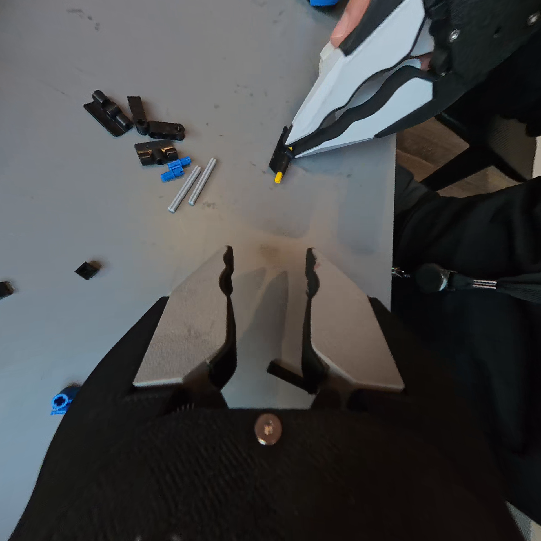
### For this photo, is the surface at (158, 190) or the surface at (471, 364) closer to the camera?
The surface at (158, 190).

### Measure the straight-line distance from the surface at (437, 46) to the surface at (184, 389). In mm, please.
233mm.

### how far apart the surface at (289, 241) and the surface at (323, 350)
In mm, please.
130mm.

